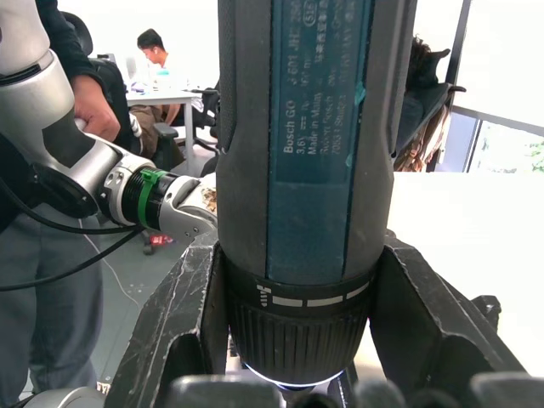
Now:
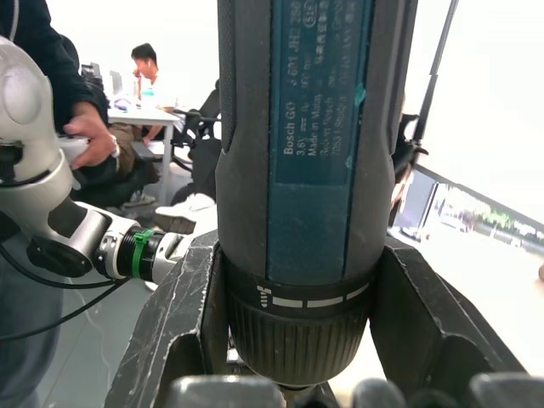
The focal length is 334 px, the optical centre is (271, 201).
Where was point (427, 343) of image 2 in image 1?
on the gripper
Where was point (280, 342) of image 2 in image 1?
on the gripper
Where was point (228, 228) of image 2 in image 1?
on the gripper
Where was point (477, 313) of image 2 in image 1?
on the gripper
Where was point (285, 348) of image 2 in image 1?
on the gripper
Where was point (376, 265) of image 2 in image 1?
on the gripper
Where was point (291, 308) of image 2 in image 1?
moved
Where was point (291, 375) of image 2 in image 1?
on the gripper
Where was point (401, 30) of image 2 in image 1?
on the gripper
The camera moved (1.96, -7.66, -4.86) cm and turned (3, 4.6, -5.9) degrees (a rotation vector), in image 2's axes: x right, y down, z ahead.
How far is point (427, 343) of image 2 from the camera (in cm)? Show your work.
Match in image 1: it moves with the camera, so can't triangulate
Estimated depth ~ 6.0 cm
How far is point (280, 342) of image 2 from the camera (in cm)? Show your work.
Match in image 1: it moves with the camera, so can't triangulate
Estimated depth ~ 7.4 cm
